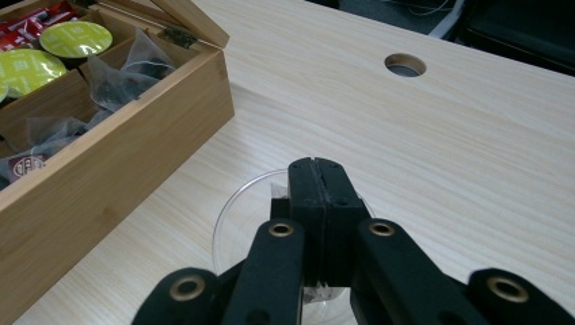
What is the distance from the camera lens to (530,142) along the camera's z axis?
0.282 meters

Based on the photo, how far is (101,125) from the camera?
18.9 centimetres

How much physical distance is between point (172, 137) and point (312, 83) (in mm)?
171

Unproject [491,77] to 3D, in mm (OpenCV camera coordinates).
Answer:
(242, -100, 346)

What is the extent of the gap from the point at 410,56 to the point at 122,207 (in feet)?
1.184

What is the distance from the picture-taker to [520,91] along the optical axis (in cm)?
33.1

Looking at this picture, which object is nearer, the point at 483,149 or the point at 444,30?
the point at 483,149

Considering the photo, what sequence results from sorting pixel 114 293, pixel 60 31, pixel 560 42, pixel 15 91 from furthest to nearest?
pixel 560 42
pixel 60 31
pixel 15 91
pixel 114 293

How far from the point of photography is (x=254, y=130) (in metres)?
0.290

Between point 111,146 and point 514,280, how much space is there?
0.212 meters

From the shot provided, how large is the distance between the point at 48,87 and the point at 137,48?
0.071 m

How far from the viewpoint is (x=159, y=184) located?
24.9 cm

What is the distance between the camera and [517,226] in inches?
8.97

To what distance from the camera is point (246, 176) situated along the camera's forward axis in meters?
0.256

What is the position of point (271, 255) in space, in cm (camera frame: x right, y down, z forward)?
(-0.3, 2.0, 6.3)

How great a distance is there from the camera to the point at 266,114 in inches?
12.00

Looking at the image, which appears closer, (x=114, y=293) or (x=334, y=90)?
(x=114, y=293)
